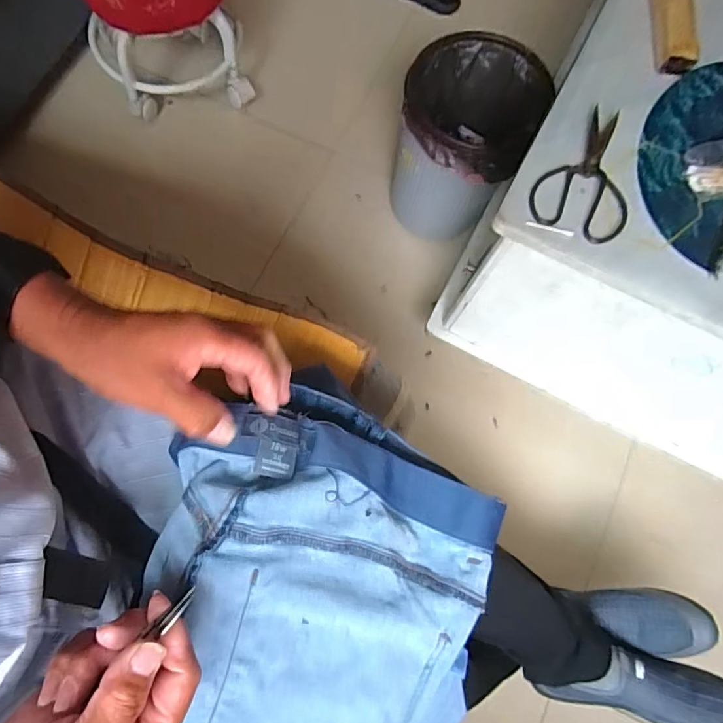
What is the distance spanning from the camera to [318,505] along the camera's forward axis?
0.357 meters

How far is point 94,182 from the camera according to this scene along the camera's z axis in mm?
1083

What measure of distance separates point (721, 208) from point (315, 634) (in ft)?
2.386

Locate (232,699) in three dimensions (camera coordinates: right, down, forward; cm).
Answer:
(-9.6, 25.2, 32.5)

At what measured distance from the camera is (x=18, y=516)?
0.805 ft

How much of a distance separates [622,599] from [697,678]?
0.124 m

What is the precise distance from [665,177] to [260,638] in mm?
746

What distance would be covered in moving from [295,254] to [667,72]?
2.208 feet

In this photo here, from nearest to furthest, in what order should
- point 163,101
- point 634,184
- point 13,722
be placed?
point 13,722 → point 634,184 → point 163,101

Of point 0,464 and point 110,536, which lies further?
point 110,536

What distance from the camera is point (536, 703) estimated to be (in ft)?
2.903

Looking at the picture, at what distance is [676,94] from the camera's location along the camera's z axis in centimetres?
79.9

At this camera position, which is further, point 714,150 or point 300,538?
point 714,150

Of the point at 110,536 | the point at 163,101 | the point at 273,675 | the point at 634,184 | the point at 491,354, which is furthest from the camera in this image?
the point at 163,101

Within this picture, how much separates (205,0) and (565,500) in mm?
1173

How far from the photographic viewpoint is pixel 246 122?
1.236 meters

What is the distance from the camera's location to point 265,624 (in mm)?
334

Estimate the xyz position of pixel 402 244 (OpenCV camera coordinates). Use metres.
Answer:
(0.075, -0.236, 1.129)

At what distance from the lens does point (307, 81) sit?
1.760 meters

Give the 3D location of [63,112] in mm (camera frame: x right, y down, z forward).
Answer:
(-716, -578, 1186)

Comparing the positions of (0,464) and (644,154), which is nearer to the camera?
(0,464)

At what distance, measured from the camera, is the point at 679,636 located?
67.7cm

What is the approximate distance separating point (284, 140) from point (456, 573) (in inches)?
43.44
